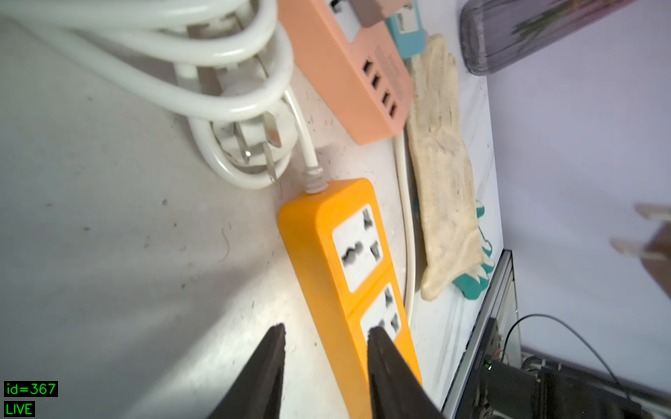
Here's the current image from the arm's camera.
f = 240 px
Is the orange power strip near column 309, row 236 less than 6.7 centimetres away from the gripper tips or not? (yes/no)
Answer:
yes
